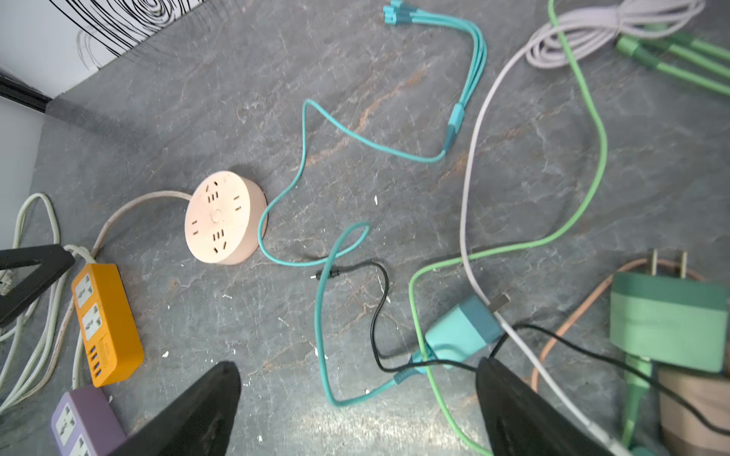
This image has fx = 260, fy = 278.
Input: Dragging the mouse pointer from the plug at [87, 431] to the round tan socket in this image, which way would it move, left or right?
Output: right
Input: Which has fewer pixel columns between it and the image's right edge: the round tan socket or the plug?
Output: the round tan socket
